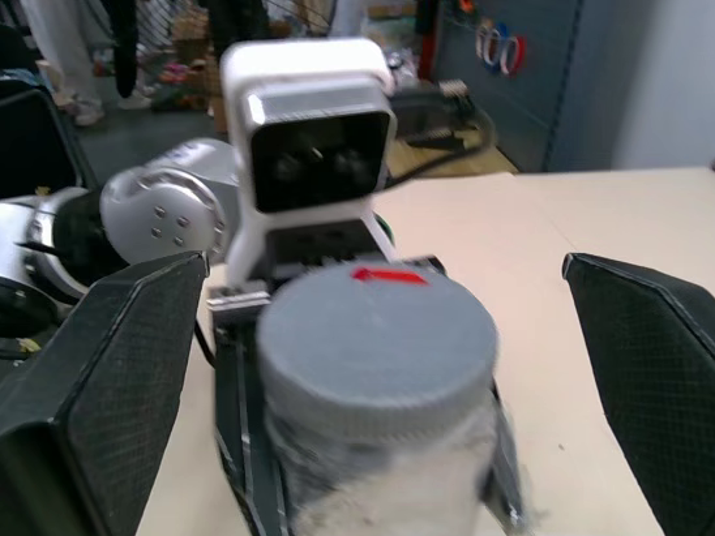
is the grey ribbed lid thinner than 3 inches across Yes.
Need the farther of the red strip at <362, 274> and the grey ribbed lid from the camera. The red strip.
